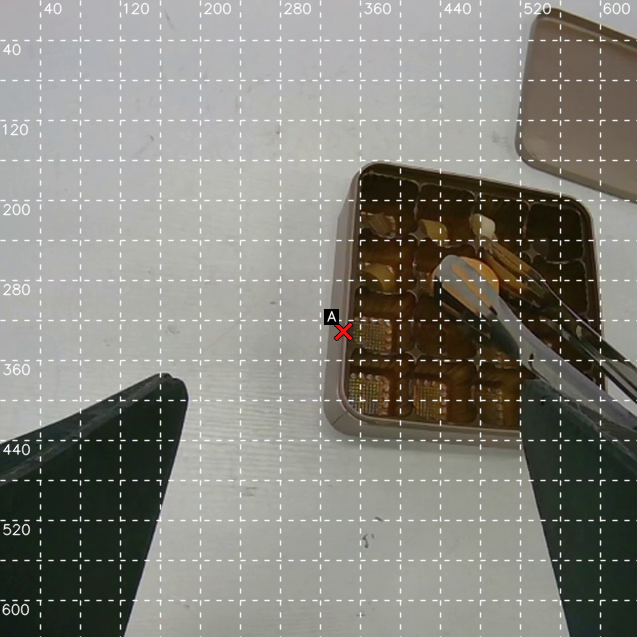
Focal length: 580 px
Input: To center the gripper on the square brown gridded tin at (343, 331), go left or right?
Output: left
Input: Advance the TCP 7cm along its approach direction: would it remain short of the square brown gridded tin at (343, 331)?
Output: yep
